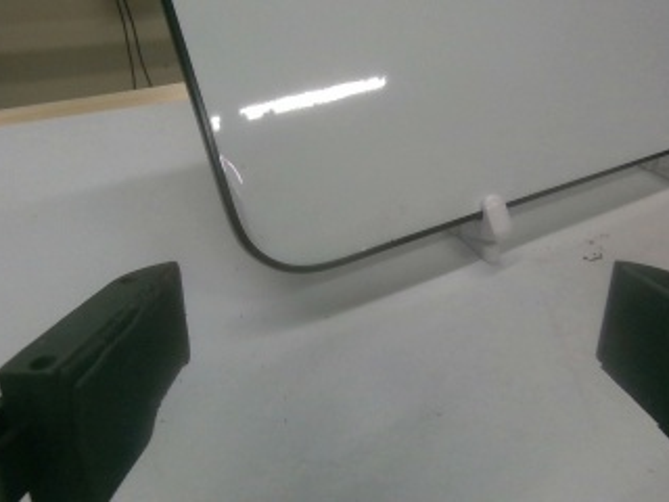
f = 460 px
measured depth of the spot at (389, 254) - 242mm.
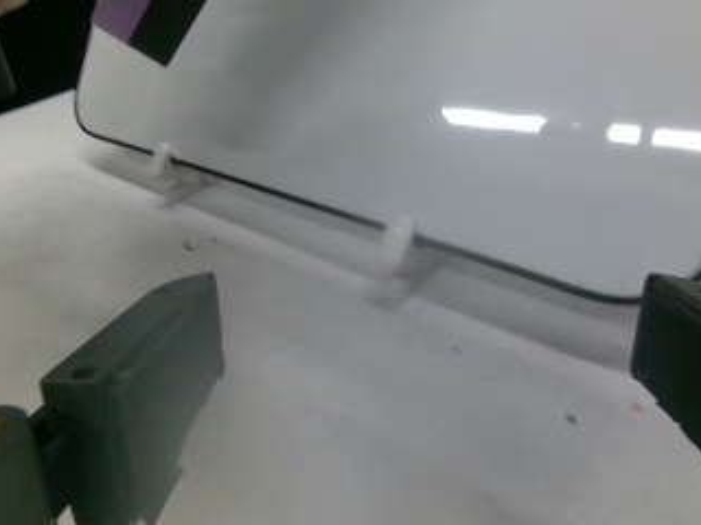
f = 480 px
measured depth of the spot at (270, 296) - 217mm.
